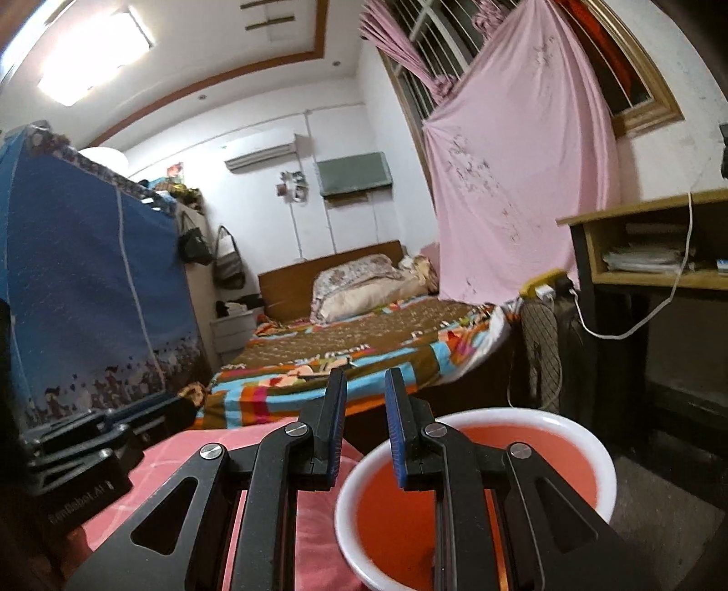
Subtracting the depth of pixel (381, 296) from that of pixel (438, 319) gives -0.84 m.
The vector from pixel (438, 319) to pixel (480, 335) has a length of 0.54 m.
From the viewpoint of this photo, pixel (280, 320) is 2.58 m away.
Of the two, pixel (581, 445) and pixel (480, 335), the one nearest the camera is pixel (581, 445).
